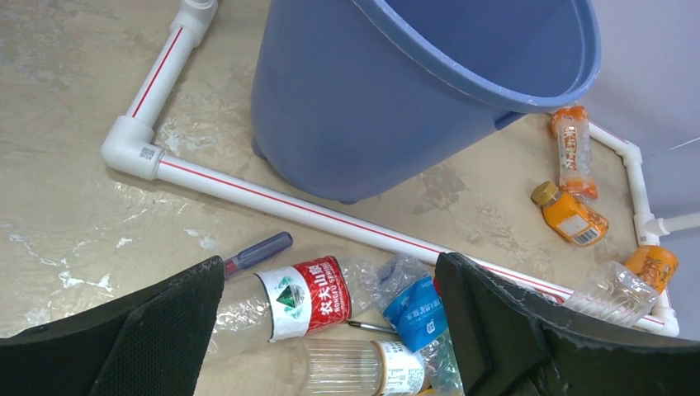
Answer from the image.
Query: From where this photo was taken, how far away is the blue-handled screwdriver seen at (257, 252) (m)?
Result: 0.365
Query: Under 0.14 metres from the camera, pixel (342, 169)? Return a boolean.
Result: False
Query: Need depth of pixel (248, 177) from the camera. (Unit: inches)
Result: 15.8
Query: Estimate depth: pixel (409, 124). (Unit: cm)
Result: 23.6
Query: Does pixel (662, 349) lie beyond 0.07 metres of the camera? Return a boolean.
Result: False
